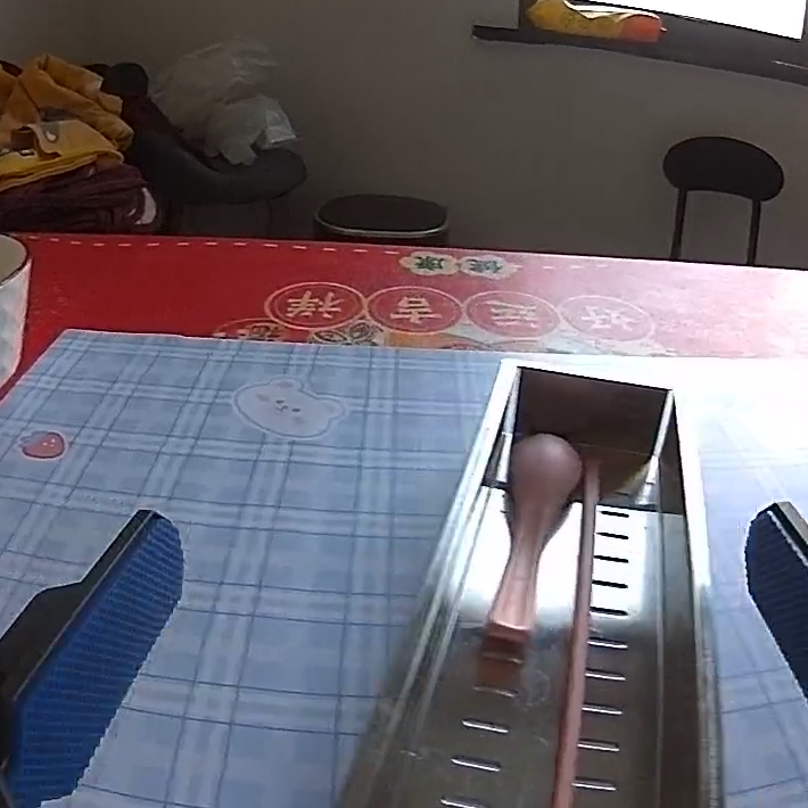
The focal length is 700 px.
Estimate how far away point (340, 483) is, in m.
0.32
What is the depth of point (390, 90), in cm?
125.8
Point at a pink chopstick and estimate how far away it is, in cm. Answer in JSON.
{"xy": [587, 532], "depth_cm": 29.0}
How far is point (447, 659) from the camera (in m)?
0.23
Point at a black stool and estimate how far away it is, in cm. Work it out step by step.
Pixel: (347, 219)
Opposite edges: (315, 215), (447, 221)
Size in the image = √((447 - 315)² + (221 - 215)²) = 132 px
Physical size ≈ 22.8 cm
Distance = focal length × physical size / size in the image = 700 × 22.8 / 132 = 120.9 cm
